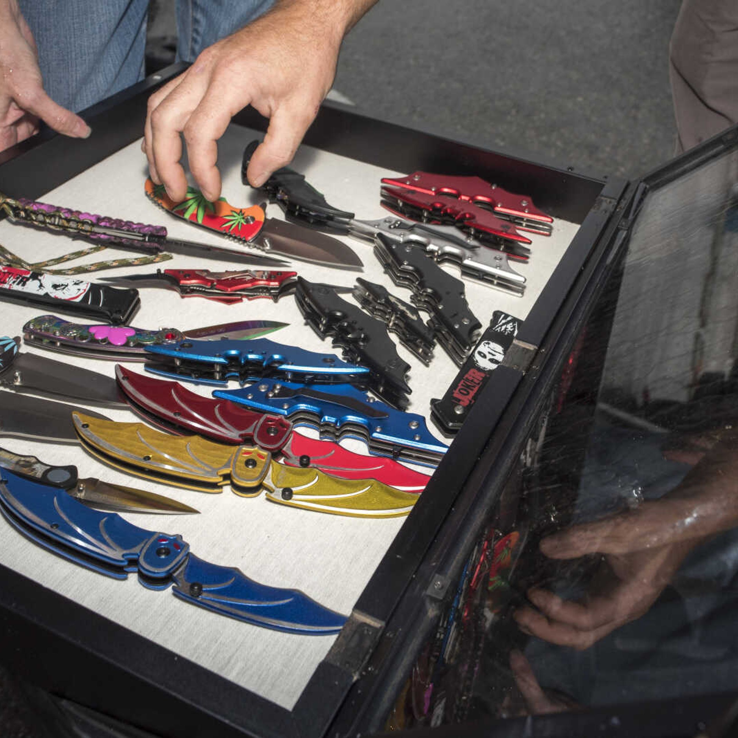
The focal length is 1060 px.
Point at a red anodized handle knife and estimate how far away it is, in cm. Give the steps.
Pixel: (256, 432)
Edges: (119, 385), (424, 487)
Size in the image = √((424 - 119)² + (487 - 385)²) = 322 px
True size ≈ 24.6 cm
Distance = focal length × true size / size in the image = 1060 × 24.6 / 322 = 81.0 cm
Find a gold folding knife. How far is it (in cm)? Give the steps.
Pixel: (232, 468)
Edges: (76, 432), (408, 511)
Size in the image = √((408 - 76)² + (511 - 432)²) = 341 px
True size ≈ 25.1 cm
Distance = focal length × true size / size in the image = 1060 × 25.1 / 341 = 78.0 cm
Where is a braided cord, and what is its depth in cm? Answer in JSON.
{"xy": [16, 260], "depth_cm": 95.9}
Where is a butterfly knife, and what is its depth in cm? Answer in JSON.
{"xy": [151, 558], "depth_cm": 71.2}
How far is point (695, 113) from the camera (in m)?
1.292
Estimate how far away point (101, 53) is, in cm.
126.1
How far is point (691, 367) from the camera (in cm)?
79.1
